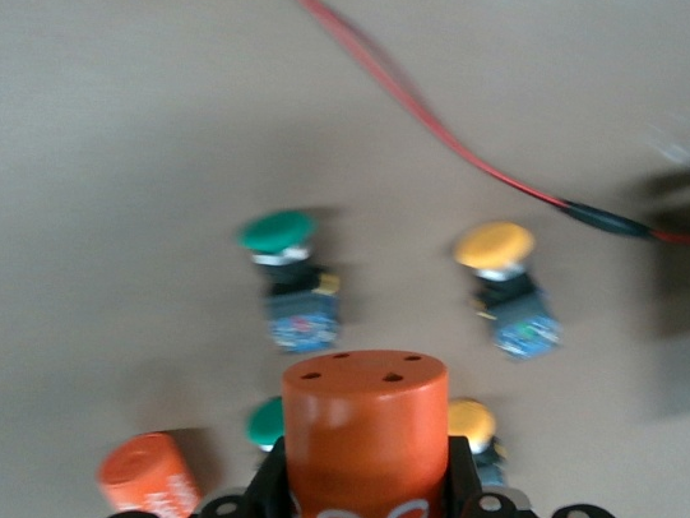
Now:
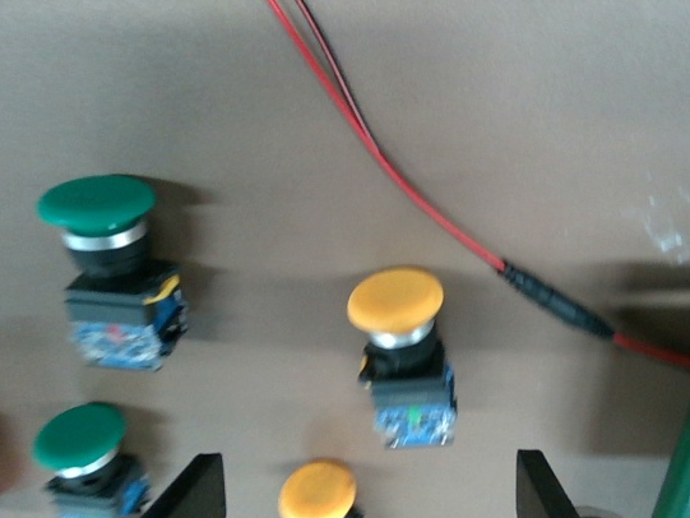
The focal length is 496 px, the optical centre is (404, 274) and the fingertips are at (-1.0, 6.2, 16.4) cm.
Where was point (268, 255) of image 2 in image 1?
[393, 243]
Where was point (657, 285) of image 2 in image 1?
[674, 186]
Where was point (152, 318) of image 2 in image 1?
[326, 307]
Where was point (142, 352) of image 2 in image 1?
[322, 334]
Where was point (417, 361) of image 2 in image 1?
[519, 286]
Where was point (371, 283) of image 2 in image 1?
[472, 239]
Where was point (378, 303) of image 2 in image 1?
[483, 249]
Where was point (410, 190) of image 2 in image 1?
[483, 166]
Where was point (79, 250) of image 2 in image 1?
[273, 265]
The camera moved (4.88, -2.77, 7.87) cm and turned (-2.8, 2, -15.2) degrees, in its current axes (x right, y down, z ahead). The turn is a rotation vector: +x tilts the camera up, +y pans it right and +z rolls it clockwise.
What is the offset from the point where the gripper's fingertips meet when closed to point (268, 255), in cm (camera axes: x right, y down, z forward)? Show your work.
Match in image 1: (393, 243)
Lens distortion: small
With the camera's turn undone = (393, 243) rotated by (2.8, -2, 15.2) degrees = (388, 215)
Parallax in x = 388 - 268 = 120 px
Pixels from centre = 388 - 404 = -16 px
Depth = (focal length · move right - pixels from centre · move ahead) / parallax = (496 · 4.88 - (-16) · 7.87) / 120 = (2420.48 - (-125.92)) / 120 = 2546.4 / 120 = 21.2 cm
Right of the camera = (x - centre x) · depth / focal length = (268 - 404) · 21.2 / 496 = -5.8 cm
Down from the camera = (y - centre y) · depth / focal length = (255 - 274) · 21.2 / 496 = -0.8 cm
Offset = (right, down, depth) - fingertips = (-5.8, -0.8, 21.2) - (-1.0, 6.2, 16.4) = (-4.8, -7.0, 4.8) cm
Between the fingers? no
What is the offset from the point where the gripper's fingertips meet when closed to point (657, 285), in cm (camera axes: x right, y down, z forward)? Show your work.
Match in image 1: (674, 186)
Lens distortion: small
With the camera's turn undone = (674, 186) rotated by (2.8, -2, 15.2) degrees = (670, 234)
Parallax in y = 234 - 285 = -51 px
Pixels from centre = 234 - 274 = -40 px
Depth = (focal length · move down - pixels from centre · move ahead) / parallax = (496 · (-2.77) - (-40) · 7.87) / (-51) = (-1373.92 - (-314.8)) / (-51) = -1059.12 / (-51) = 20.8 cm
Right of the camera = (x - centre x) · depth / focal length = (657 - 404) · 20.8 / 496 = 10.6 cm
Down from the camera = (y - centre y) · depth / focal length = (285 - 274) · 20.8 / 496 = 0.5 cm
Offset = (right, down, depth) - fingertips = (10.6, 0.5, 20.8) - (-1.0, 6.2, 16.4) = (11.6, -5.7, 4.4) cm
Between the fingers? no
